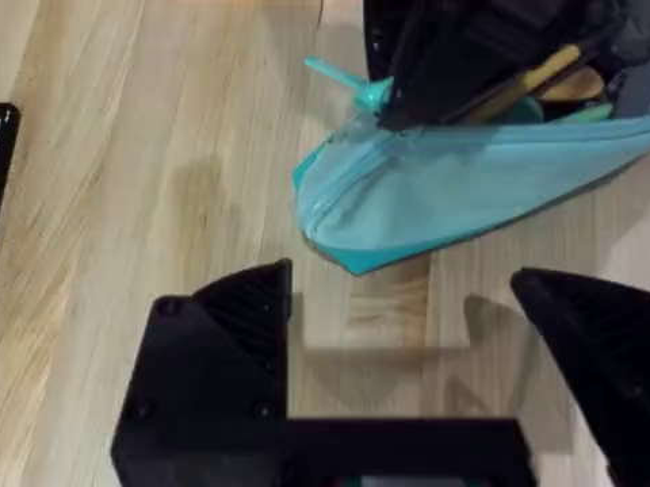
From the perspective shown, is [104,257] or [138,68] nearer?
[104,257]

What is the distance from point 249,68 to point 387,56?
18.1 centimetres

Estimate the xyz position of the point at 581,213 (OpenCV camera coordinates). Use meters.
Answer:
(0.152, -0.018, 0.304)

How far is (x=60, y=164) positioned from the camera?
0.344 m

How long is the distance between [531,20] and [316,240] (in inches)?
5.91

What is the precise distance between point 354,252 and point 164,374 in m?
0.163

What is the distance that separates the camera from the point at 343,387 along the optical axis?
28.6 centimetres

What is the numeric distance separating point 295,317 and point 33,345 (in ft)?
0.567

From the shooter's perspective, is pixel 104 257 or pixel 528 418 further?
pixel 104 257

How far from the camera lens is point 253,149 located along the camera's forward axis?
334 millimetres

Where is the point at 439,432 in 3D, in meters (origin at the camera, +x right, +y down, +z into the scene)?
(0.022, 0.037, 0.098)

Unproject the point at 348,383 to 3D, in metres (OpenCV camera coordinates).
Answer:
(0.013, 0.081, 0.287)

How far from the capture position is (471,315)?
0.958 ft

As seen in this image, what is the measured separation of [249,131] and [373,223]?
0.132 meters

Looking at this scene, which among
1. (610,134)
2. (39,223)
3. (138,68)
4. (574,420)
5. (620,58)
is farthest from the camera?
(138,68)

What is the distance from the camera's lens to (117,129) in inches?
13.69

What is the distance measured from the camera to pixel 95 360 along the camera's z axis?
30.2 centimetres

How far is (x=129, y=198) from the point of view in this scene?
331 millimetres

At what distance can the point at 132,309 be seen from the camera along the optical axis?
30.9cm

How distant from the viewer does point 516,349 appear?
0.935 feet

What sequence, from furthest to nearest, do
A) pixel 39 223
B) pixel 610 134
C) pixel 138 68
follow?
pixel 138 68
pixel 39 223
pixel 610 134

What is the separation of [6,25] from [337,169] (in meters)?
0.333

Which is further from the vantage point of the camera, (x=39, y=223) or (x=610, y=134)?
(x=39, y=223)
